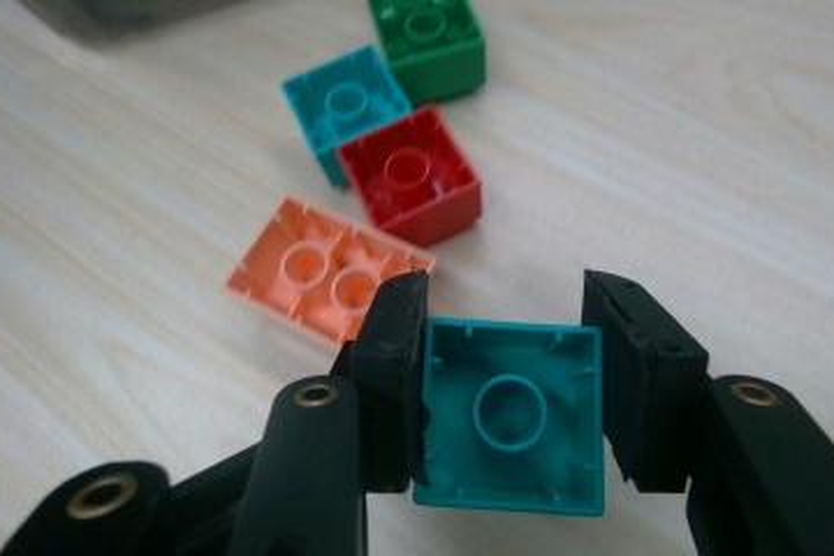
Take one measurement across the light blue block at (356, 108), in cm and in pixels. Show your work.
True size ≈ 3.2 cm
Edges: (306, 138), (398, 84)
Size in the image = √((398 − 306)² + (138 − 84)²) = 107 px
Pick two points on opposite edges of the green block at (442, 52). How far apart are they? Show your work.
True size ≈ 3.2 cm
Edges: (383, 52), (485, 52)
Size in the image = 485 − 383 = 102 px
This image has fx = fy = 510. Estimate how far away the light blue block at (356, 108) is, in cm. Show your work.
Distance from the camera = focal length × true size / size in the image = 510 × 3.2 / 107 = 15.3 cm
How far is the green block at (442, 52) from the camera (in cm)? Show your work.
Distance from the camera = focal length × true size / size in the image = 510 × 3.2 / 102 = 16.0 cm
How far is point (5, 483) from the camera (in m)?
0.137
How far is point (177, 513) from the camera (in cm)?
6.0
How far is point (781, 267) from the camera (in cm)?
14.7
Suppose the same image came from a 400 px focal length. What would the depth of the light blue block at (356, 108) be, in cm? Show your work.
Distance from the camera = focal length × true size / size in the image = 400 × 3.2 / 107 = 12.0 cm
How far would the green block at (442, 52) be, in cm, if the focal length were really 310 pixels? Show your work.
Distance from the camera = focal length × true size / size in the image = 310 × 3.2 / 102 = 9.7 cm
